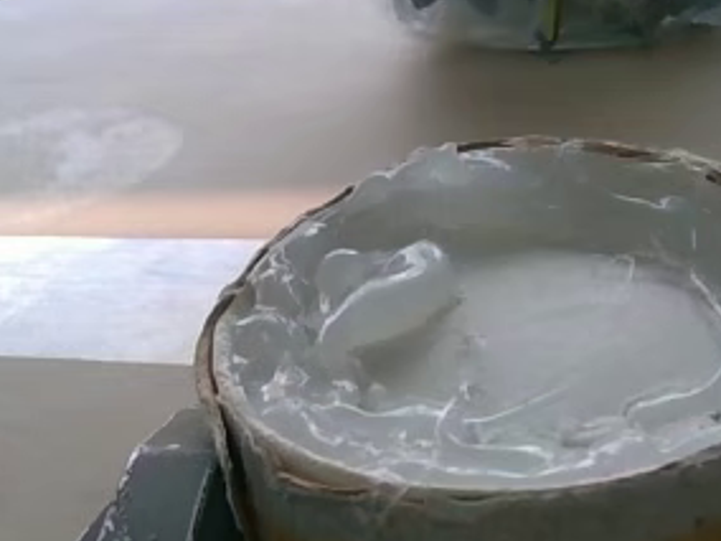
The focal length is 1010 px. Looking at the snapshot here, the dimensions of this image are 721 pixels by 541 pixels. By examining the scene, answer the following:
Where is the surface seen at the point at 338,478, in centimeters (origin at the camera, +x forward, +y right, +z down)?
(6.6, -0.1, 1.4)

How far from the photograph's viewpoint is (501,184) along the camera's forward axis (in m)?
0.101

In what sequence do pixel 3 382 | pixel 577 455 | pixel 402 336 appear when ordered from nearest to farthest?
pixel 577 455, pixel 402 336, pixel 3 382

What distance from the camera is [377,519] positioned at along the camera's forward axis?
6.4cm

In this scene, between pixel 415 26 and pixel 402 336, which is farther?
pixel 415 26

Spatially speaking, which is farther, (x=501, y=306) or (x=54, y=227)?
(x=54, y=227)

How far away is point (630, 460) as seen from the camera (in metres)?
0.062

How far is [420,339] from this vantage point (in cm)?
8.5

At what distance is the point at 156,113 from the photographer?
0.431m

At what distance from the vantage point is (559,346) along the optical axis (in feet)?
0.267

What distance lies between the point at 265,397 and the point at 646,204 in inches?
1.66

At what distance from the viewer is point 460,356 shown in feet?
0.268

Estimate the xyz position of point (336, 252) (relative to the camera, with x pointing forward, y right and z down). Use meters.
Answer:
(0.095, -0.002, -0.002)

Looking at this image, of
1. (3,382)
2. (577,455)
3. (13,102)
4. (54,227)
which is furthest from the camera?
(13,102)

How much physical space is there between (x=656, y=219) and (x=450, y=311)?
0.022 m

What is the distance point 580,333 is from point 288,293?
2.6cm

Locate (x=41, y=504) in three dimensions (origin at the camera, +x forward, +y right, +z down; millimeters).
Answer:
(213, -67, 50)

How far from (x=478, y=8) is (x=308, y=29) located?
11.4 cm

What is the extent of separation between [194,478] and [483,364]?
0.024m

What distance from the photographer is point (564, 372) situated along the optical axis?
7.8 centimetres

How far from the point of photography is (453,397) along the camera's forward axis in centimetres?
7.6

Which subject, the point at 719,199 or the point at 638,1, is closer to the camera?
the point at 719,199

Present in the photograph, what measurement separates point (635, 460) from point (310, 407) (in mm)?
25
